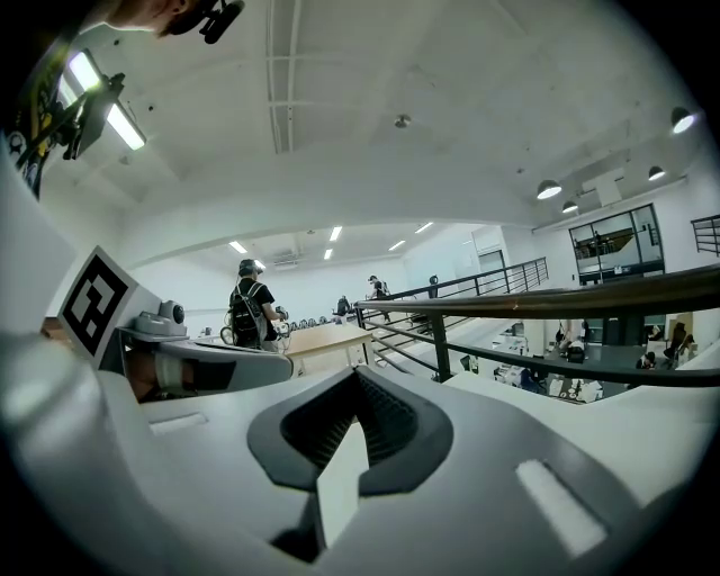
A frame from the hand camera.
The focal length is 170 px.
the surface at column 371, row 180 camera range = 7.9 ft
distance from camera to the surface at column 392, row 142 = 8.1 ft
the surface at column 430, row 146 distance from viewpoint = 8.7 ft
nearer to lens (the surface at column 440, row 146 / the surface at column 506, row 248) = the surface at column 440, row 146
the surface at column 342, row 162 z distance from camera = 7.5 ft
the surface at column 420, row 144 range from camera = 8.5 ft
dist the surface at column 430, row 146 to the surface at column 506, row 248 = 11.7 ft
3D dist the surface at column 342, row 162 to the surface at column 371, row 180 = 1.8 ft
